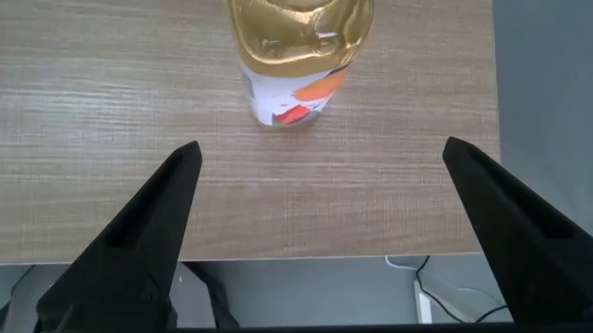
Which one's further back, the point at x=125, y=197 or the point at x=530, y=204?

the point at x=125, y=197

Depth-wise, which is further back, the point at x=293, y=51 or the point at x=42, y=178?

the point at x=42, y=178

Depth of the point at x=245, y=132 from the viewer? [centimeters]

about 27.0cm

Depth estimate for the point at x=446, y=60, please. [centimeters]

about 29.5cm

Q: distance between the point at x=392, y=158 and the point at x=245, y=132? [centimeters]

about 13.3cm

